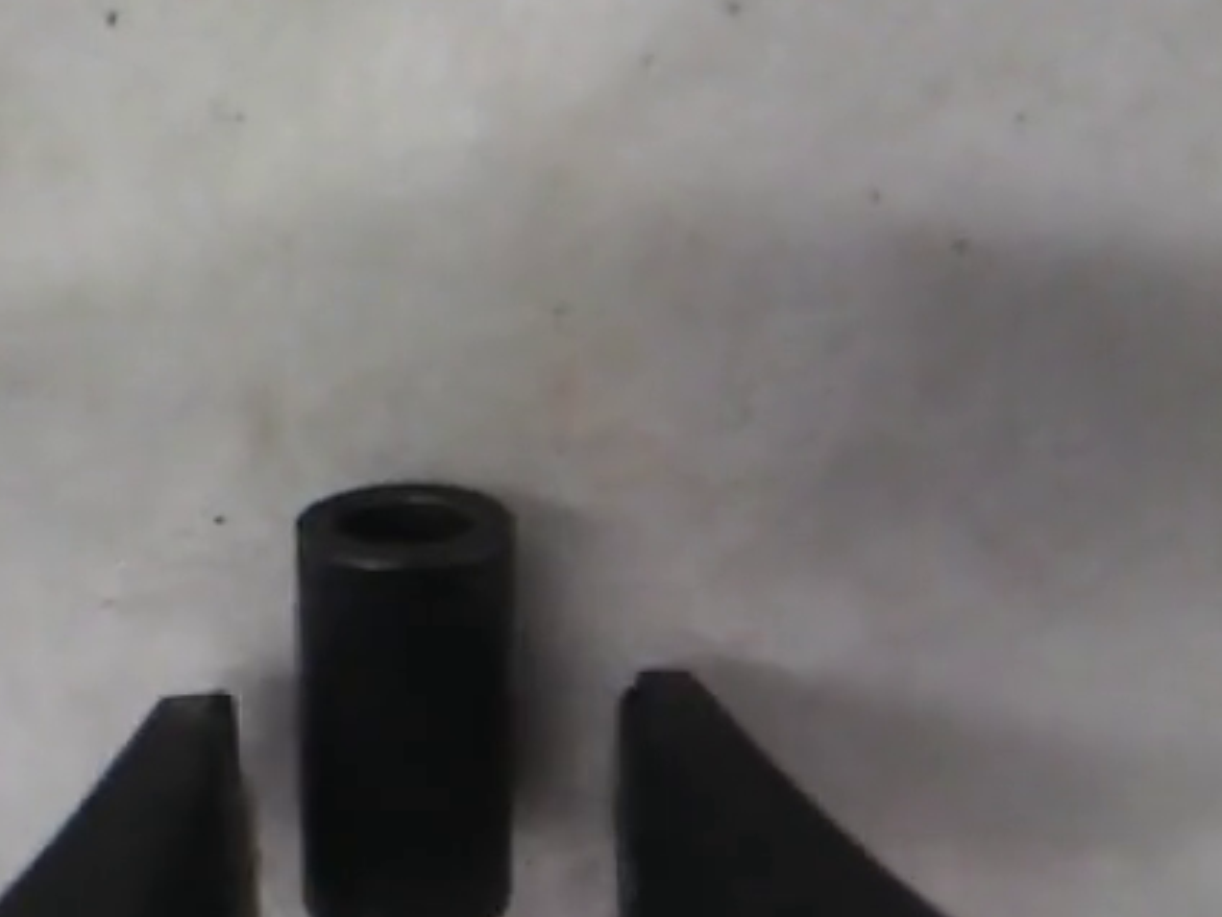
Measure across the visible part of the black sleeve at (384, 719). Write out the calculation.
Real span ~ 1.6 cm
Edges: (298, 719), (514, 719)
Apparent span = 514 - 298 = 216 px
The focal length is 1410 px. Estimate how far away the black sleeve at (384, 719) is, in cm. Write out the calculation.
Distance from the camera = focal length * real span / apparent span = 1410 * 1.6 / 216 = 10.4 cm
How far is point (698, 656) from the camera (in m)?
0.12
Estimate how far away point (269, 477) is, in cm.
11.8
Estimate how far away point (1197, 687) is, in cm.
11.4
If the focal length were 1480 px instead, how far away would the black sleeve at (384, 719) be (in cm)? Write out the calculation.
Distance from the camera = focal length * real span / apparent span = 1480 * 1.6 / 216 = 11.0 cm
